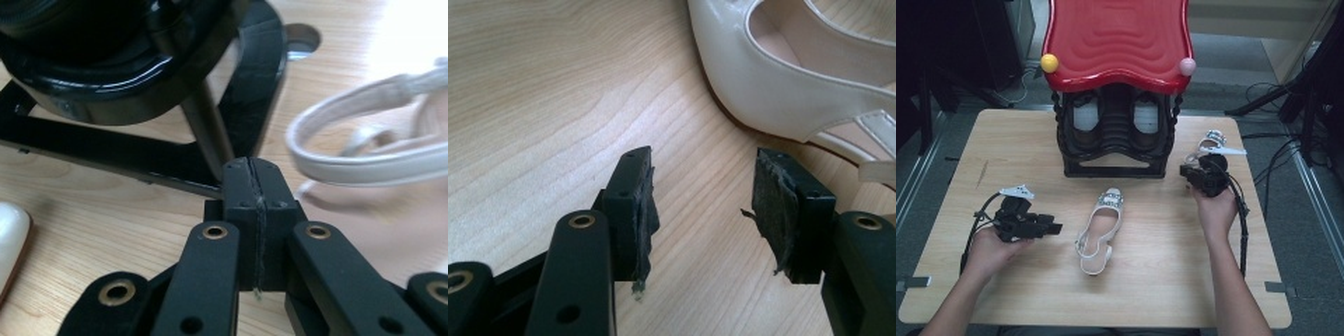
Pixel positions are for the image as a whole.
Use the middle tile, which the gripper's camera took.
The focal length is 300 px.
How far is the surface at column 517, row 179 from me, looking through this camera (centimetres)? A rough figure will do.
About 12 centimetres.

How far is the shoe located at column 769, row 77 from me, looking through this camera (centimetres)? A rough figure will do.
About 15 centimetres.

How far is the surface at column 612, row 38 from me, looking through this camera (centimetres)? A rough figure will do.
About 17 centimetres.

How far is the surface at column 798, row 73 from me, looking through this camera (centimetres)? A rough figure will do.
About 14 centimetres.

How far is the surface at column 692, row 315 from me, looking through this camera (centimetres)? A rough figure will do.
About 13 centimetres.

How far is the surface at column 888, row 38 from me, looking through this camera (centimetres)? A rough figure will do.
About 30 centimetres.

